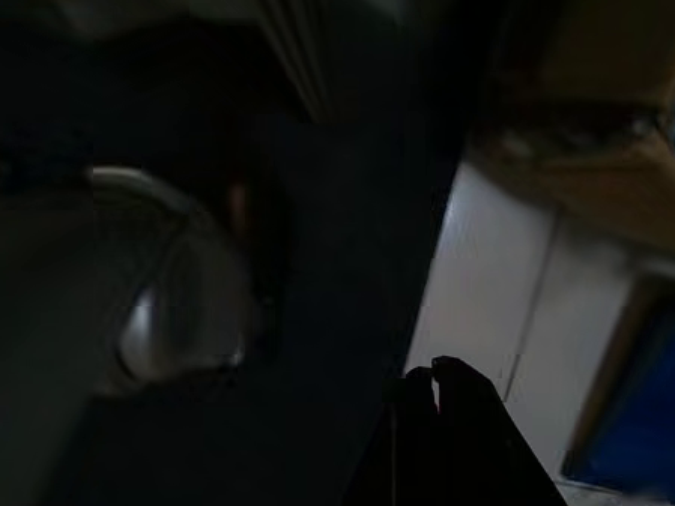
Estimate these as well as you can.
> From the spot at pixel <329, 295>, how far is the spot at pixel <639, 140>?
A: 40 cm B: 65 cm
A
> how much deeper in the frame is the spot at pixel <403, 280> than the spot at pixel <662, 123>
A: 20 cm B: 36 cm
B
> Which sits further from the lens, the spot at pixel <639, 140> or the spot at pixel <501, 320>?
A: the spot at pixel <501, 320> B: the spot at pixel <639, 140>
A
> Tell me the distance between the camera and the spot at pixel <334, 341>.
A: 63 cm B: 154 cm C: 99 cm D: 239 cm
A
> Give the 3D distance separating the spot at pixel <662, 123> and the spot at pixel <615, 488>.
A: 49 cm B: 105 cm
A
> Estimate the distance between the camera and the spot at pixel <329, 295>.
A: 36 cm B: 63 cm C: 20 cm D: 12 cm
B
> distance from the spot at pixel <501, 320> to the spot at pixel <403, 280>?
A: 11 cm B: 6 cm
A
